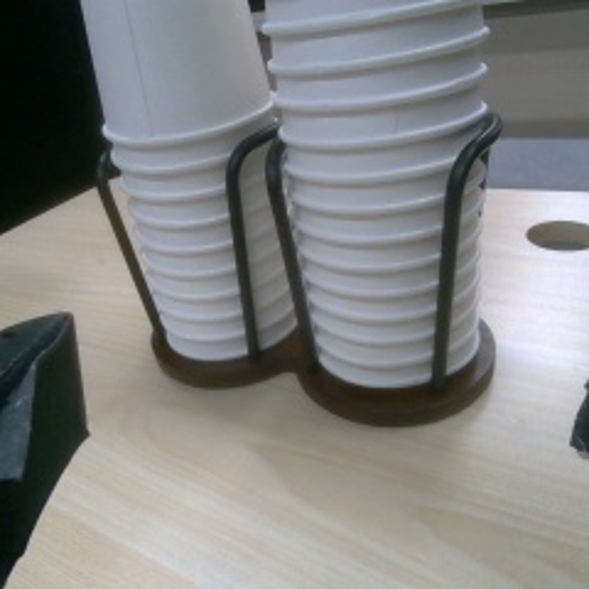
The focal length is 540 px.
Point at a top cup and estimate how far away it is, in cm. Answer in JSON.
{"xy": [175, 52], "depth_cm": 22.1}
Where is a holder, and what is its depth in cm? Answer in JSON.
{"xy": [406, 406], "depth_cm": 25.1}
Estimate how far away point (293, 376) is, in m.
0.300
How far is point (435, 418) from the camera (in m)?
0.253
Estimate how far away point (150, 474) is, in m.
0.256
